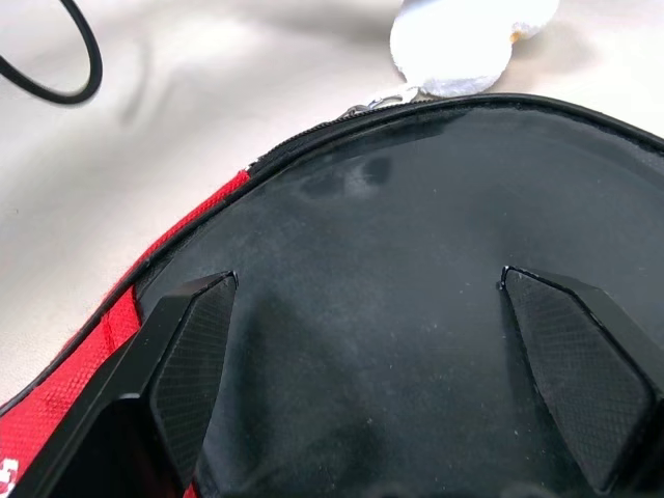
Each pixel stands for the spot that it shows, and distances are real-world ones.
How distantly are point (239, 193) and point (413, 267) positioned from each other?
5.8 centimetres

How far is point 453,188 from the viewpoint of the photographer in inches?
5.04

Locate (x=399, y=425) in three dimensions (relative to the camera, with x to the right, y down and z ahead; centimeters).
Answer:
(1.7, 4.0, 9.3)

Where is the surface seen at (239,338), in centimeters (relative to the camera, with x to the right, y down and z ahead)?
(-2.3, 2.3, 10.8)

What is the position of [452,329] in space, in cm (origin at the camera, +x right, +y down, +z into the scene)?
(3.2, 2.0, 10.4)

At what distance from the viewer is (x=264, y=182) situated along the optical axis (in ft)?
0.433

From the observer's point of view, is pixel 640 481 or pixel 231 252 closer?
pixel 640 481

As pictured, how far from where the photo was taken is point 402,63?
0.565 feet

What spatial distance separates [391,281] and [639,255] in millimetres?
68

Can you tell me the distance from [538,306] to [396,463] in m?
0.046

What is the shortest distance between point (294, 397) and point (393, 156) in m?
0.082

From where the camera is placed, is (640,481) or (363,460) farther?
(363,460)

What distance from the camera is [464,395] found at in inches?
3.79

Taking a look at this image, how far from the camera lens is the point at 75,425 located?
5.4cm

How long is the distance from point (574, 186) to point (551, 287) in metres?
0.057

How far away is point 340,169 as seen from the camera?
5.30 inches

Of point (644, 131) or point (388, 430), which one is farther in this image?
point (644, 131)

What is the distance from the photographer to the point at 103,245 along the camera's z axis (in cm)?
15.2

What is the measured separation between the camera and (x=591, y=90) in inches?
6.80

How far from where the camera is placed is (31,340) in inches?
5.22

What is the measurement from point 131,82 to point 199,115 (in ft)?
0.166

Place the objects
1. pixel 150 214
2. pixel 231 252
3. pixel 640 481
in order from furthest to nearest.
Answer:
1. pixel 150 214
2. pixel 231 252
3. pixel 640 481

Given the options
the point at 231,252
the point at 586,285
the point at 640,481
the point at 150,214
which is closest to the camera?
the point at 640,481
